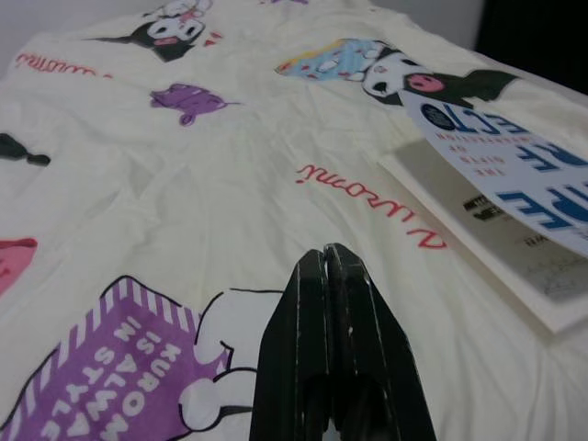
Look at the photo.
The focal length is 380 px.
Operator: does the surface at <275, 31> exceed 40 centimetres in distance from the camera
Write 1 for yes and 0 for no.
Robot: 1
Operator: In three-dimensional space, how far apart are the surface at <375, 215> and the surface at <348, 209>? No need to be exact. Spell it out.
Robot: Two centimetres
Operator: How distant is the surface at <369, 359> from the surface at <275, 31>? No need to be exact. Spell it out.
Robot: Sixty-six centimetres
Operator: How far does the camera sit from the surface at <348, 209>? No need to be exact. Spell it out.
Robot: Thirty centimetres
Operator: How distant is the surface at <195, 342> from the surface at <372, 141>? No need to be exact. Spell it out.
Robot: Twenty-six centimetres
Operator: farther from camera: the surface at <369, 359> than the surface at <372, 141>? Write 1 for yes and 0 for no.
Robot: 0
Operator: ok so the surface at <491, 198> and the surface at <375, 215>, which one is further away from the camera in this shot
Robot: The surface at <375, 215>
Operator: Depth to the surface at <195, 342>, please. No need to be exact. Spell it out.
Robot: Twenty-one centimetres
